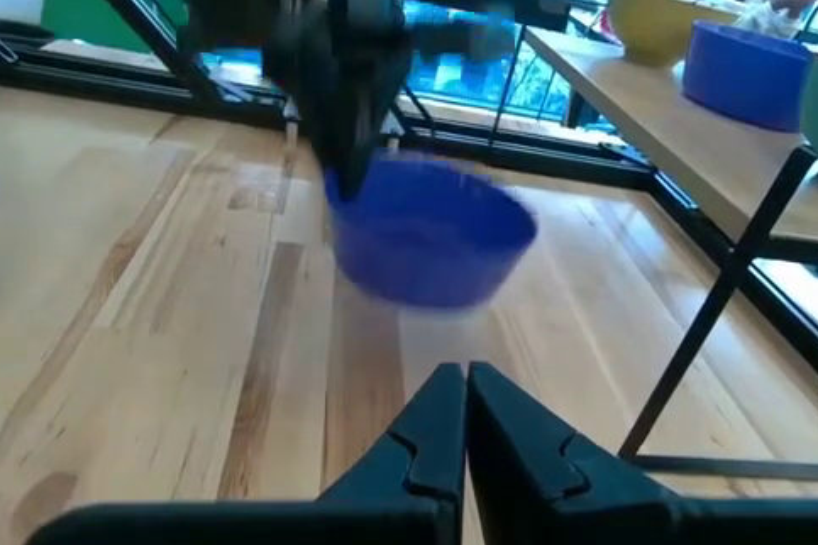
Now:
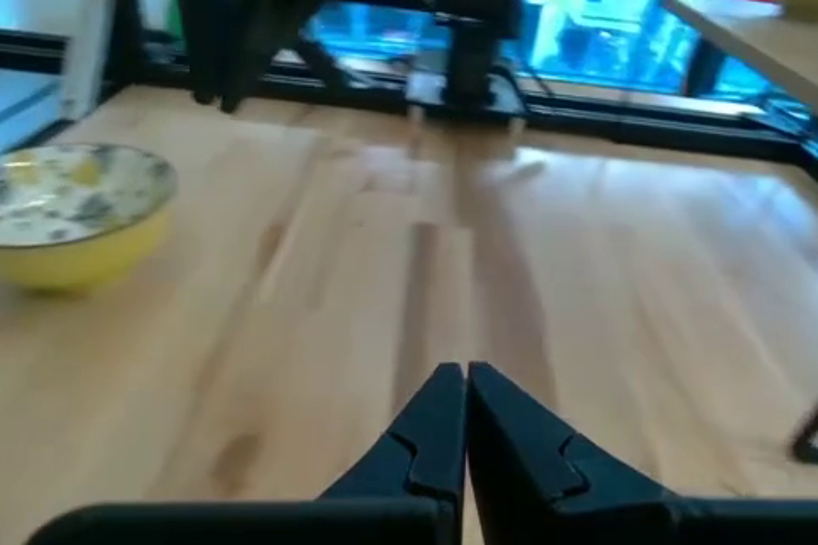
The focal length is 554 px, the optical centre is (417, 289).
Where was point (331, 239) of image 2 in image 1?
[186, 258]
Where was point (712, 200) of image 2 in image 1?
[571, 224]
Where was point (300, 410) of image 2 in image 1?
[130, 443]
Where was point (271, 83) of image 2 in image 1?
[133, 91]
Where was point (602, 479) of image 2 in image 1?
on the gripper
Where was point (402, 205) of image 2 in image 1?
[267, 223]
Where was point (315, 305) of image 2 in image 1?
[161, 328]
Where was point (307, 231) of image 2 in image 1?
[160, 249]
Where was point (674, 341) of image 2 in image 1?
[525, 359]
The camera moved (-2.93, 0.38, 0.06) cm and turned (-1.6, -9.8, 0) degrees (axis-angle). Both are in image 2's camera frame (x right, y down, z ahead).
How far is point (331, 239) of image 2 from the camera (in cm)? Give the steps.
Same point in image 1: (186, 258)
Lens distortion: small
Corrected for the turn = (186, 258) rotated by (1.6, 9.8, 0) degrees = (290, 244)
Parallax in x = 290 − 331 = -41 px
Pixels from centre = 290 − 417 = -127 px
Depth = (focal length × move right − pixels from centre × move ahead) / parallax = (554 × (-2.93) − (-127) × 0.06) / (-41) = (-1623.22 − (-7.62)) / (-41) = -1615.6 / (-41) = 39.4 cm
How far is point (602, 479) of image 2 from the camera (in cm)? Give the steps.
Same point in image 1: it moves with the camera, so can't triangulate
Estimated depth ≈ 6.1 cm
